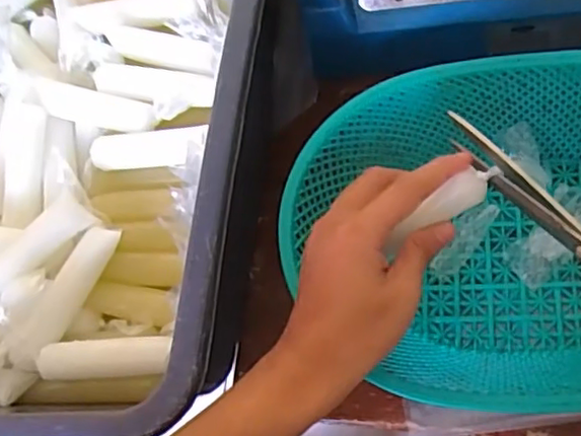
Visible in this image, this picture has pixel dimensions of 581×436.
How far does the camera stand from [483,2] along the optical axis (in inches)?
18.48

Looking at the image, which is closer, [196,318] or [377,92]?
[196,318]

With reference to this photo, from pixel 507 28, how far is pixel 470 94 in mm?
77

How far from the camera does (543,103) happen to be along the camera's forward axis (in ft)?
1.46

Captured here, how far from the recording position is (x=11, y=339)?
45.6 cm

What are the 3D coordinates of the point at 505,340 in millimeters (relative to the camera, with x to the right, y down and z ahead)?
(159, 90, 451)

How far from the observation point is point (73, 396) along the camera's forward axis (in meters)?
0.49

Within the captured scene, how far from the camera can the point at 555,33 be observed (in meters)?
0.48

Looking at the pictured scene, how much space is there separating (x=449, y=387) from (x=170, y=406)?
0.538 feet

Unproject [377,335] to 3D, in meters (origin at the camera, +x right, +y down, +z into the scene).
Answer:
(0.046, 0.062, 0.330)

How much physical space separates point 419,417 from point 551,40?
1.013 ft

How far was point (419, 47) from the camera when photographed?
50.1 cm

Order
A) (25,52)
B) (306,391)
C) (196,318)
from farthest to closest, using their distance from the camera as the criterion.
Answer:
1. (25,52)
2. (196,318)
3. (306,391)

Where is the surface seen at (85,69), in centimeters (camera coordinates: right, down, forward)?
(-16.2, -11.8, 53.4)

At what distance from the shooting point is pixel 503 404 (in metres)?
0.36

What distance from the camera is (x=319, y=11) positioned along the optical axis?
0.49m

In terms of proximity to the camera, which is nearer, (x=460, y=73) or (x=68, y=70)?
(x=460, y=73)

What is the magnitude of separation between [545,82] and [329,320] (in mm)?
241

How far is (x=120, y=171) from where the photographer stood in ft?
1.73

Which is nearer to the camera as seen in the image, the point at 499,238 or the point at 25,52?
the point at 499,238

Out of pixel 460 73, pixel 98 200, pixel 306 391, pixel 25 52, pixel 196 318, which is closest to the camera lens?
pixel 306 391

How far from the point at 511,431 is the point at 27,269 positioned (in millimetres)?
365

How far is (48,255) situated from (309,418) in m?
0.25
